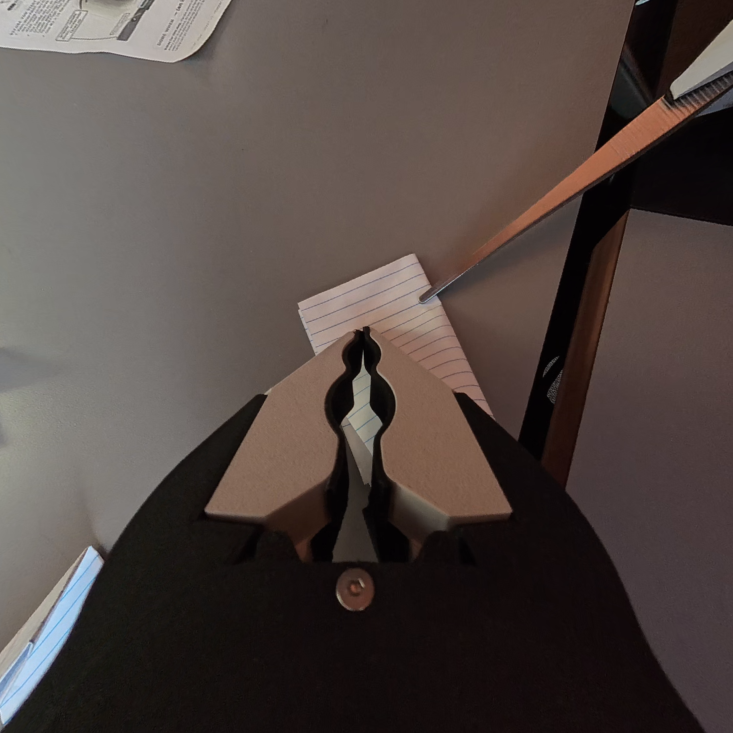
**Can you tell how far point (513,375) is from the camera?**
5.6 inches

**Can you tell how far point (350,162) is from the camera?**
7.2 inches

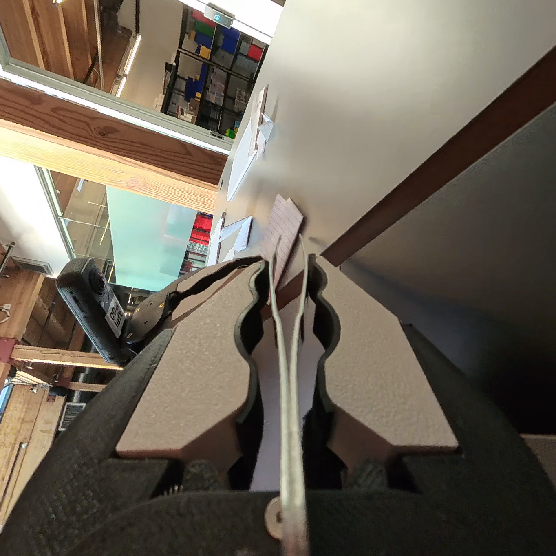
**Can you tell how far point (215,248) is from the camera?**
30.2 inches

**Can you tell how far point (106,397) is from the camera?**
2.9 inches

